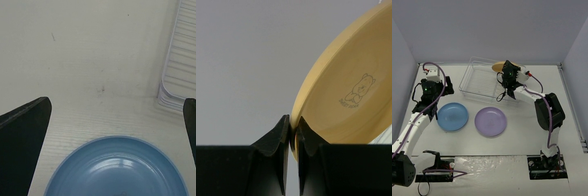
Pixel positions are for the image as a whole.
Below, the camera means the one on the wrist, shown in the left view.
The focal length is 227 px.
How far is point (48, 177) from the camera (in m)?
0.319
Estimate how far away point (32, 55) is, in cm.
38.6
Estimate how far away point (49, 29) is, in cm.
40.9
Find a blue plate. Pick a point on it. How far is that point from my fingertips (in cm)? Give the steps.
Where the fingertips would meet: pixel (117, 102), depth ≈ 14.9 cm
Blue plate: pixel (116, 177), depth ≈ 32.4 cm
Forward = object depth − fingertip depth = 32.4 − 14.9 = 17.5 cm
Right of the fingertips ≈ -0.7 cm
Down from the fingertips ≈ 12.8 cm
Total distance = √(forward² + right² + down²) = √(17.5² + (-0.7)² + 12.8²) = 21.7 cm
